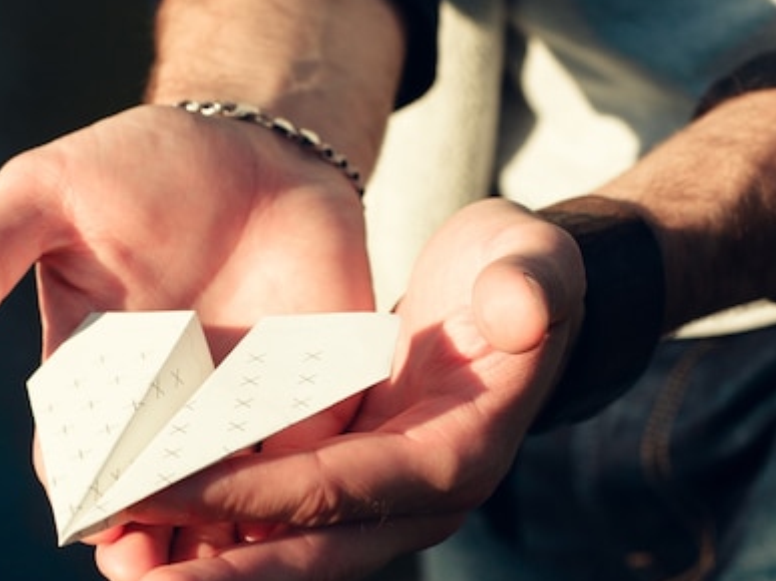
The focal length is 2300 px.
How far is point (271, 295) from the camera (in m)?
0.751
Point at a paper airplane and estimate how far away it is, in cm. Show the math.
Position in the image: (183, 403)
Edges: (43, 447), (396, 327)
Span in pixels = √((396 - 43)² + (447 - 327)²) = 373 px
Real span ≈ 11.3 cm
Distance = focal length × real span / span in pixels = 2300 × 11.3 / 373 = 69.7 cm
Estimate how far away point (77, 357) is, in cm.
71.8
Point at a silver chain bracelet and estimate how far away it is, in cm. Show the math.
Position in the image: (279, 129)
Edges: (181, 101), (359, 173)
Span in pixels = √((359 - 181)² + (173 - 101)²) = 192 px
Real span ≈ 6.5 cm
Distance = focal length × real span / span in pixels = 2300 × 6.5 / 192 = 77.9 cm
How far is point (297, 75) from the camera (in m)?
0.806
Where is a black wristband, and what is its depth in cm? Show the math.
Position in the image: (608, 307)
Edges: (592, 415), (622, 205)
Span in pixels = √((622 - 592)² + (415 - 205)²) = 212 px
Real span ≈ 6.6 cm
Distance = focal length × real span / span in pixels = 2300 × 6.6 / 212 = 71.6 cm
